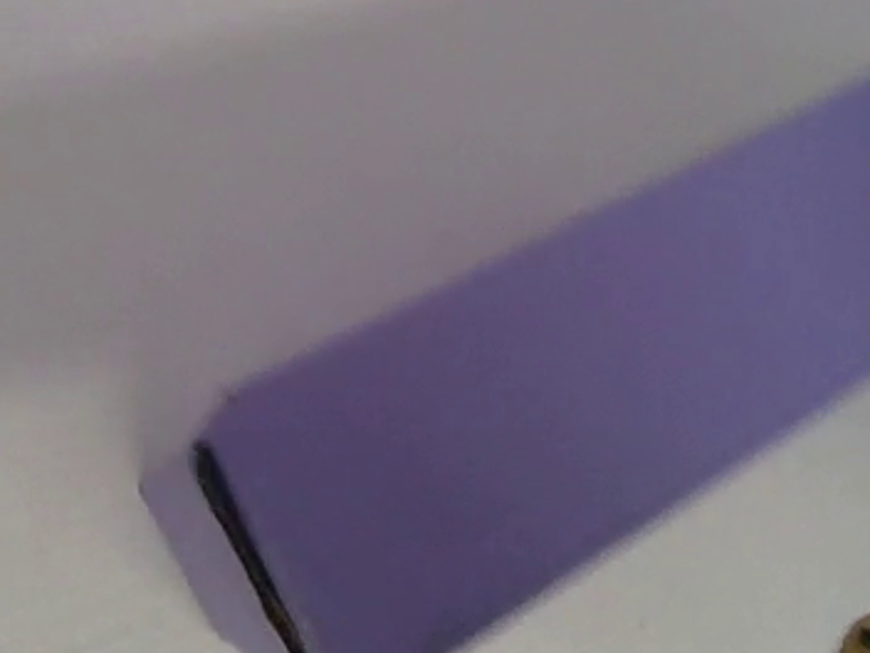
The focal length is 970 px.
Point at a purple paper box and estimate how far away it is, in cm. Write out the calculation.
Pixel: (413, 476)
Edges: (517, 252), (678, 498)
Size in the image = sqrt((678 - 517)^2 + (498 - 252)^2) = 294 px
Real size: about 4.1 cm
Depth = focal length * real size / size in the image = 970 * 4.1 / 294 = 13.5 cm
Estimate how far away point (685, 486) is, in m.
0.137
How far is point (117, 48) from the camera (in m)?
0.232
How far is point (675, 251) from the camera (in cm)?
14.4
